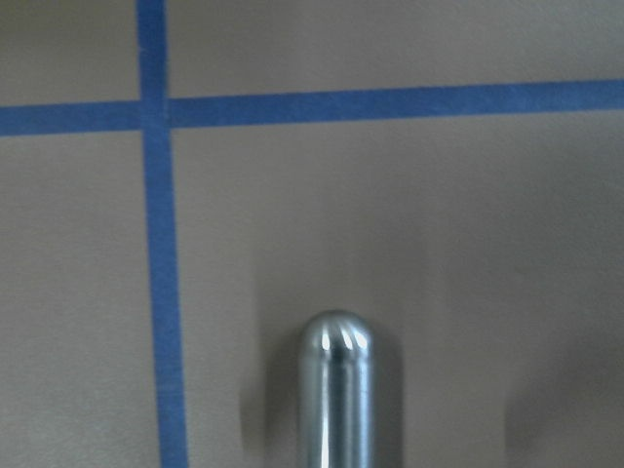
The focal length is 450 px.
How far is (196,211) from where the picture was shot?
0.15m

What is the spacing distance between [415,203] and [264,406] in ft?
0.28

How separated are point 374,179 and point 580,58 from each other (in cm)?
7.7

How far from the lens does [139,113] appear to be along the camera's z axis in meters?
0.15

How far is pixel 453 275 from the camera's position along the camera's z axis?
15.3cm

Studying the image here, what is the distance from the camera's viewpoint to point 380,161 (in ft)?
0.49

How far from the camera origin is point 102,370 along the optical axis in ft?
0.52

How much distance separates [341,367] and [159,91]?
4.24 inches

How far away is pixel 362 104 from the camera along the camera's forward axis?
0.490 ft

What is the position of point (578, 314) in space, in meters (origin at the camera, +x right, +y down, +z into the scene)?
(0.090, 0.026, 0.153)

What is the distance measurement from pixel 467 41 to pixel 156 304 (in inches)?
5.34

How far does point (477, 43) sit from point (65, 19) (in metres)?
0.14

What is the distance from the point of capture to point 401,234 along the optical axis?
15.2 cm

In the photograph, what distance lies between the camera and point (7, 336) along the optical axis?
0.16m

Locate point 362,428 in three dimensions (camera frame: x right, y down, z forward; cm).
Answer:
(1.6, 6.2, 14.6)

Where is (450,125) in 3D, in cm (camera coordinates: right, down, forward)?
(4.6, -3.7, 14.9)

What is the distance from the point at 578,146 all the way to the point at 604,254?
3.7cm

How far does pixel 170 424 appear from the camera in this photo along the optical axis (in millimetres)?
159
